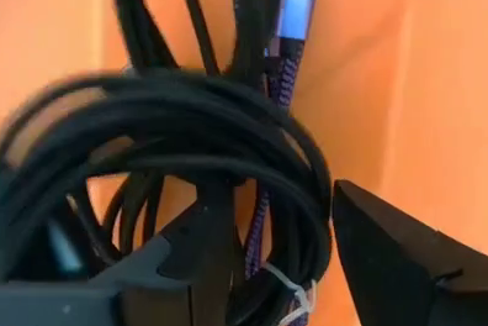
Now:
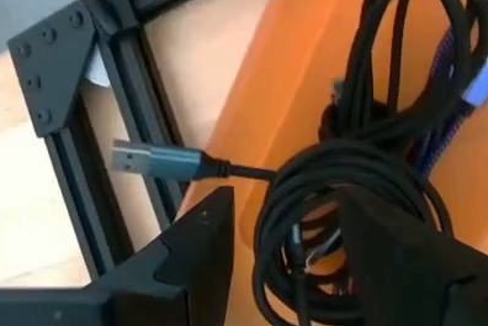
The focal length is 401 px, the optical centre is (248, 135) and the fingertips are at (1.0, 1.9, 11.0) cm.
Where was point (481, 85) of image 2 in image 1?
[294, 12]
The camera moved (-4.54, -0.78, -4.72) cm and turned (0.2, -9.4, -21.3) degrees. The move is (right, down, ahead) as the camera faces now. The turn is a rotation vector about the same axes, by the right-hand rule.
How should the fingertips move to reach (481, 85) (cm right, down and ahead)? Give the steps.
Match in image 1: (294, 12)
Lens distortion: small
Corrected for the turn = (294, 12) rotated by (-0.2, 9.4, 21.3) degrees = (405, 47)
Shift in x = 405 − 481 = -76 px
Pixels from centre = 405 − 248 = 157 px
Depth = (focal length × move right − pixels from centre × move ahead) ÷ shift = (401 × (-4.54) − 157 × (-4.72)) ÷ (-76) = (-1820.54 − (-741.04)) ÷ (-76) = -1079.5 ÷ (-76) = 14.2 cm
Right of the camera = (x − centre x) × depth ÷ focal length = (481 − 248) × 14.2 ÷ 401 = 8.3 cm
Down from the camera = (y − centre y) × depth ÷ focal length = (85 − 135) × 14.2 ÷ 401 = -1.8 cm
Offset = (right, down, depth) − fingertips = (8.3, -1.8, 14.2) − (1.0, 1.9, 11.0) = (7.3, -3.7, 3.2) cm
Between the fingers? no
